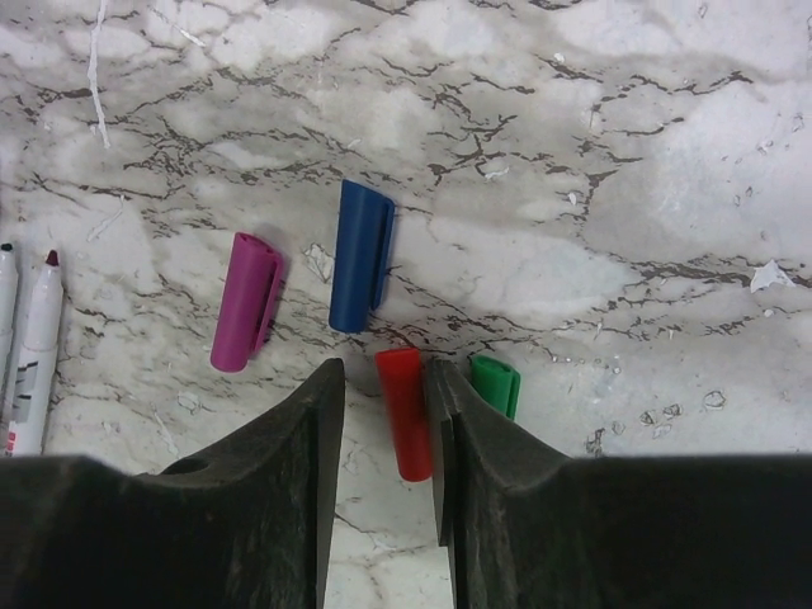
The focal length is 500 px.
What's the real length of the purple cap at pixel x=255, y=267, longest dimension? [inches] 1.6in
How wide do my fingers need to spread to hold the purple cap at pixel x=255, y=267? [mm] 15mm
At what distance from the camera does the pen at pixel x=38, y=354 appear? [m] 0.159m
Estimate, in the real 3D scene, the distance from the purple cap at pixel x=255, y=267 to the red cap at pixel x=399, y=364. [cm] 4.9cm
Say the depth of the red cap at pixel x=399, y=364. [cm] 14.1cm
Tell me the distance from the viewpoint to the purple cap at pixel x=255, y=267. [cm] 14.0cm
